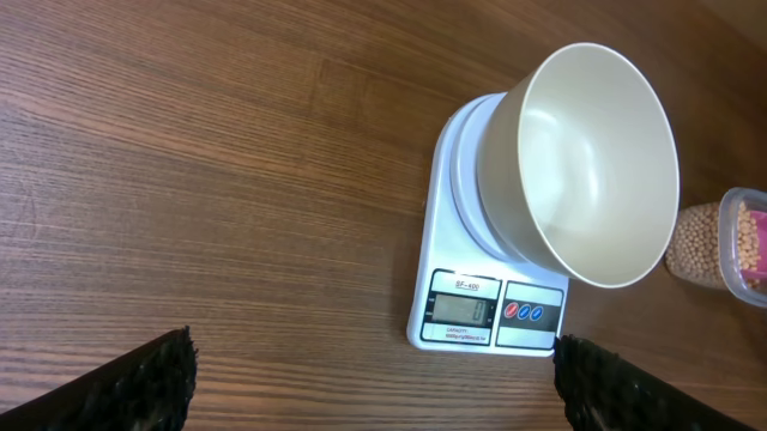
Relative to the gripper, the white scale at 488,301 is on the right.
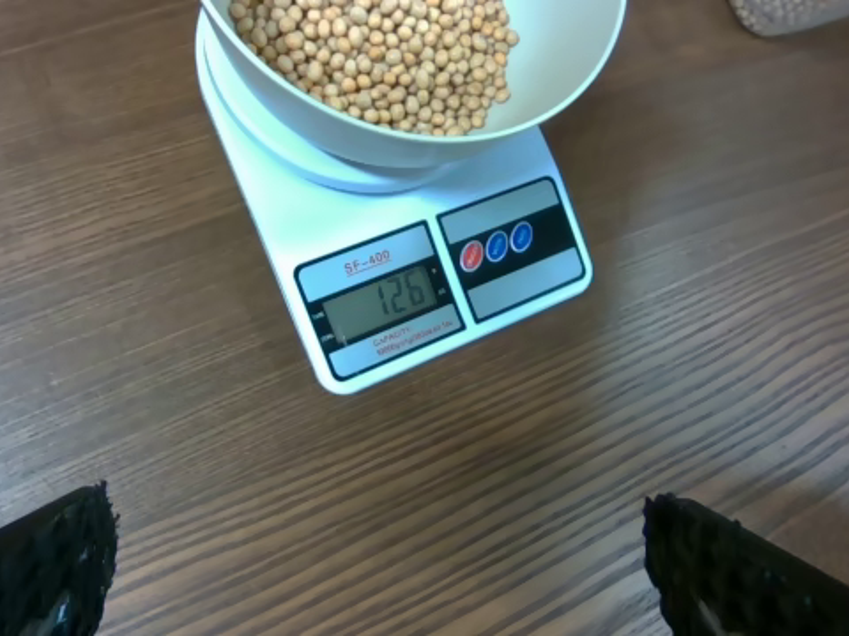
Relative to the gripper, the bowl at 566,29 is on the right.
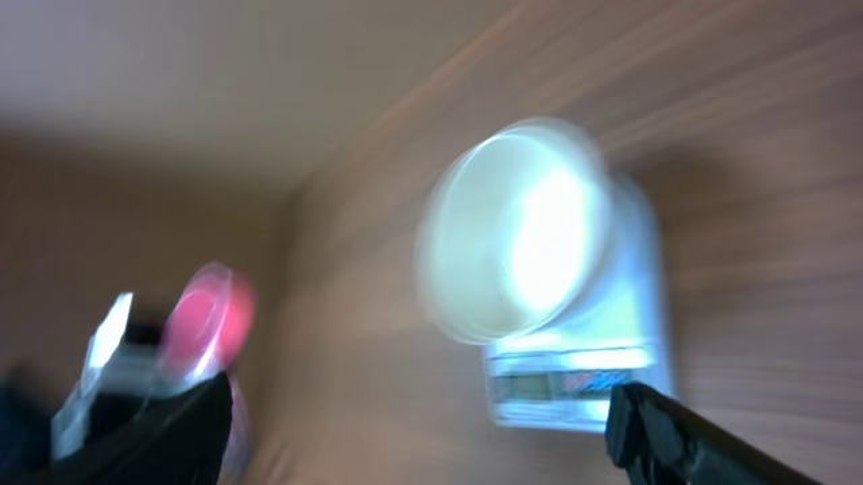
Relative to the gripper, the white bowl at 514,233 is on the right.
